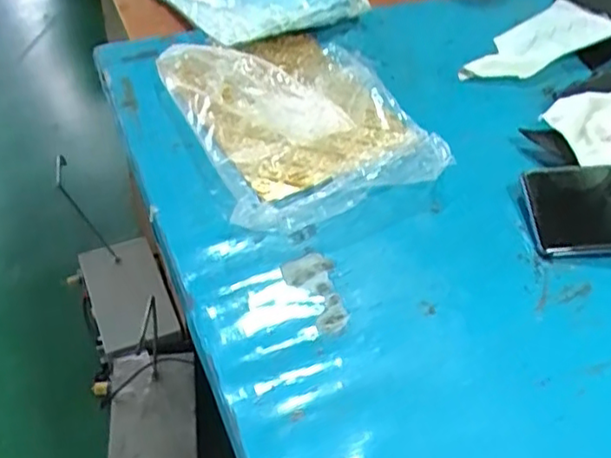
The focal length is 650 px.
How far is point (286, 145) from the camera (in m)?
0.505
